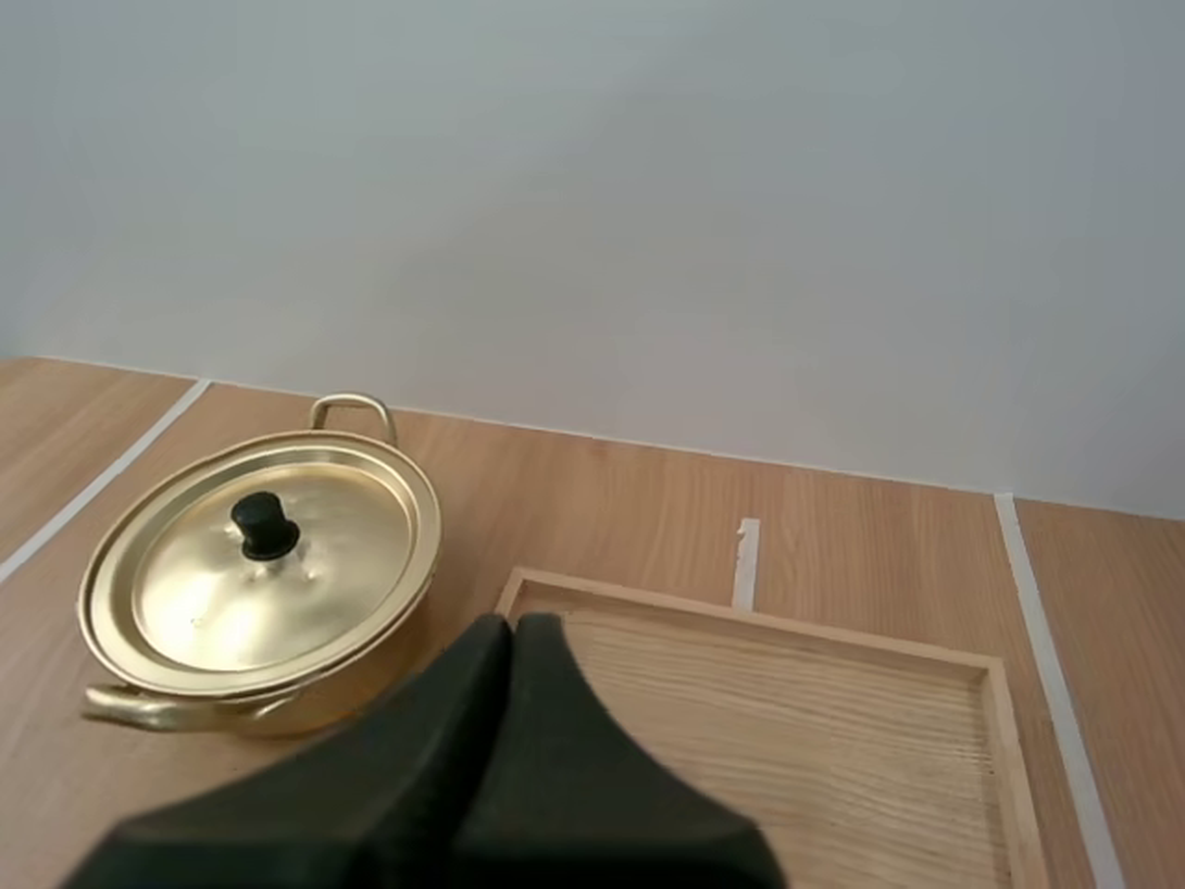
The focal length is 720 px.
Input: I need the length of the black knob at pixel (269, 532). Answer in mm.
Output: Approximately 33 millimeters
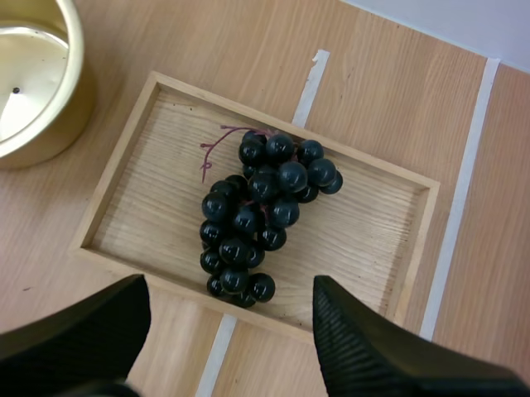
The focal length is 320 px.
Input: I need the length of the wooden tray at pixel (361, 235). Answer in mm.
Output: Approximately 260 millimeters
